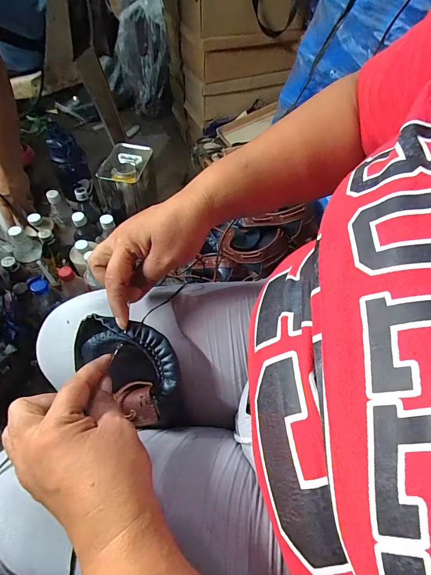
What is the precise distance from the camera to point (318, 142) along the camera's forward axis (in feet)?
0.929

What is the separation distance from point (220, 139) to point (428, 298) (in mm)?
1001

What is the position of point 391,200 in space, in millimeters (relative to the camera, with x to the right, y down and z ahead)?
(88, -43, 158)

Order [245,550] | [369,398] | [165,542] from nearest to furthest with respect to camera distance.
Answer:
[369,398]
[165,542]
[245,550]

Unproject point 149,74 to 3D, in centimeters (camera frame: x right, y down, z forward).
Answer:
(-27.0, -86.4, 127.7)

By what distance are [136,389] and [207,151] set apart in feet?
2.865

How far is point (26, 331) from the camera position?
71.7cm

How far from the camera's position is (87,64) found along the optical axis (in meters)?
0.858

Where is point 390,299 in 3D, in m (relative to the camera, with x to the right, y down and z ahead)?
(0.079, 0.005, 0.143)

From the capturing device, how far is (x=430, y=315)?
130mm

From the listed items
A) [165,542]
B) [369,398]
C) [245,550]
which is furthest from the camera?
[245,550]

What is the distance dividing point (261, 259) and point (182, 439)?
0.416m

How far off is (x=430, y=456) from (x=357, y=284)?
0.077 meters

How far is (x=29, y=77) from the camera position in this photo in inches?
28.04

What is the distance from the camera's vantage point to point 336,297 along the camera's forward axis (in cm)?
16.1

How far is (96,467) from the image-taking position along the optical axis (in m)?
0.186

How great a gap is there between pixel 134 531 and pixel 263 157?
0.942 ft

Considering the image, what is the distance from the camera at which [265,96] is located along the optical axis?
1000mm

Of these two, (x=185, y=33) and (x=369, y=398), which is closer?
(x=369, y=398)

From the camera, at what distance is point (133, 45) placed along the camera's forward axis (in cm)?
119.9

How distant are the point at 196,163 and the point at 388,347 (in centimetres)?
98.6

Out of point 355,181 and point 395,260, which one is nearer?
point 395,260

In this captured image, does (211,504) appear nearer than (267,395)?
No
